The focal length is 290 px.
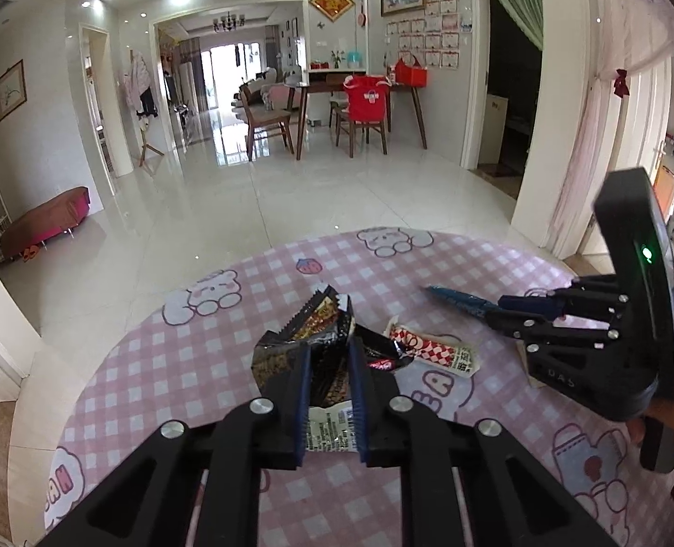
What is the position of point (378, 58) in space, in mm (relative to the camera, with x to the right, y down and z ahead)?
(550, -2712, 2911)

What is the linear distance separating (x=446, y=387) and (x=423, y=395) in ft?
0.055

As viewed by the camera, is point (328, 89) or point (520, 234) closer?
point (520, 234)

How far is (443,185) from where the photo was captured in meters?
2.055

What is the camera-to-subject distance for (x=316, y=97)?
3357 mm

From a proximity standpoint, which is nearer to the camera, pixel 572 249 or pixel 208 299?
pixel 208 299

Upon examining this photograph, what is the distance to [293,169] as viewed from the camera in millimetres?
2303

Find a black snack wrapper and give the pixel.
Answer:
(325, 334)

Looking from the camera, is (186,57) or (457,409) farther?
(186,57)

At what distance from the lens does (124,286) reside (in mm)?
1245

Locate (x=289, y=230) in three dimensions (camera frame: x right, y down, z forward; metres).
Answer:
(-0.264, -0.236, 1.582)

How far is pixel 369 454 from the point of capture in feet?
0.211

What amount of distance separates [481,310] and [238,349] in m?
0.178

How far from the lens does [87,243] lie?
1602 mm

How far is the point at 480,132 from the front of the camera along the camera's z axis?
2157 mm

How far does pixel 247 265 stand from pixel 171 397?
139 mm

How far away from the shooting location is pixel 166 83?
2771 mm

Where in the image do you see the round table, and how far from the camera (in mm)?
[231, 386], 167 mm

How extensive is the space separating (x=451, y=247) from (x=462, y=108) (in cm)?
252.6
